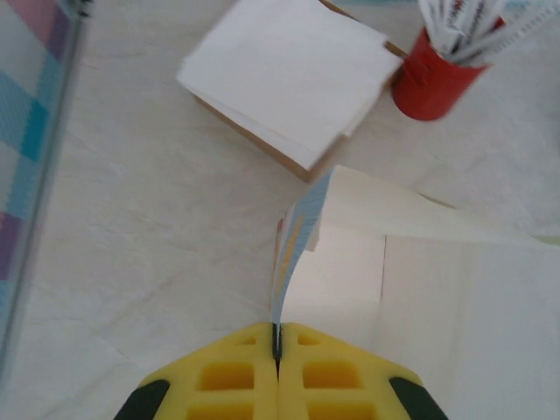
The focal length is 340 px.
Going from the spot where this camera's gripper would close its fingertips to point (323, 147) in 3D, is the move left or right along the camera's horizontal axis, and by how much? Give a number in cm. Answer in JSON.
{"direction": "right", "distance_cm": 5.6}

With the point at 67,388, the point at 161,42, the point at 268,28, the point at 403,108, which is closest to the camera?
the point at 67,388

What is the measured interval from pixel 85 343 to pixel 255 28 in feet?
1.46

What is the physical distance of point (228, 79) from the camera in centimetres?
42.5

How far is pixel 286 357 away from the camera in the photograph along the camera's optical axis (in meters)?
0.07

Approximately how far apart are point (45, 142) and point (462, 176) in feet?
1.98

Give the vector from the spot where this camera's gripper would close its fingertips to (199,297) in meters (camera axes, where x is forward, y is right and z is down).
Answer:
(0.324, -0.093, 0.069)

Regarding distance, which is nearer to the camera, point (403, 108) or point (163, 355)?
point (163, 355)

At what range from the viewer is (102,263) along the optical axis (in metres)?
0.43

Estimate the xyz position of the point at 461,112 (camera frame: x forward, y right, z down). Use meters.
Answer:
(0.488, 0.267, -0.141)

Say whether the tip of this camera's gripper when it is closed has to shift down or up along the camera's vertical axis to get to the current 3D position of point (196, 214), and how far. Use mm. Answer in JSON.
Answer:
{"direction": "up", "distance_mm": 30}

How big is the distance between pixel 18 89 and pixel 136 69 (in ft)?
0.53

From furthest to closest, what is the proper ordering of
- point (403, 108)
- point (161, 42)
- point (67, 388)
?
point (161, 42), point (403, 108), point (67, 388)

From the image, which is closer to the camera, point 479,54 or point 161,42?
point 479,54

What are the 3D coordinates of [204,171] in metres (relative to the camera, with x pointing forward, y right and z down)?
(0.460, -0.095, -0.054)

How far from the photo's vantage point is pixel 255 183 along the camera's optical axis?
0.46 meters

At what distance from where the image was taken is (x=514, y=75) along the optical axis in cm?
50.6

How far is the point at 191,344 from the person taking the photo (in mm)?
402

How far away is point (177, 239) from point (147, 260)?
0.145 feet

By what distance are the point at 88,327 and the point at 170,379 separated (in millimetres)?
414

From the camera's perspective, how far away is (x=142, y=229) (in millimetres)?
438

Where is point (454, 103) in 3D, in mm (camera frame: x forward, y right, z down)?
(455, 240, -144)

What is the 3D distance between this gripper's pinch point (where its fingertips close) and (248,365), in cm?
2.5

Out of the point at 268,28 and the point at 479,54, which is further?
the point at 268,28

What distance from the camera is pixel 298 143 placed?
1.320ft

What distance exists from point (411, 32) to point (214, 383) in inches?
23.36

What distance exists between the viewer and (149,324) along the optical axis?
0.41 meters
